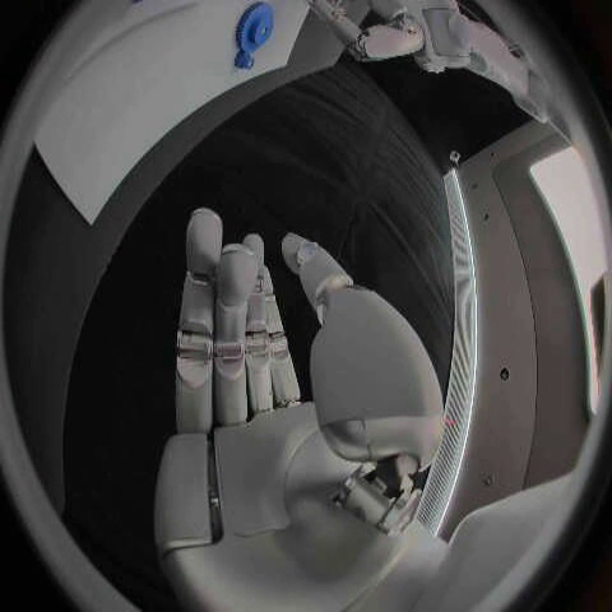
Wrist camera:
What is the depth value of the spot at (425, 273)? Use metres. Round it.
1.06

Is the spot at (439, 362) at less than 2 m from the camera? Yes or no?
Yes

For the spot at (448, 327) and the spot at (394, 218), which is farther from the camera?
spot at (448, 327)

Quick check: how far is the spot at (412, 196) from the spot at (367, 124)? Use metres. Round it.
0.63

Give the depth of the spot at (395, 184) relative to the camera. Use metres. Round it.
1.07

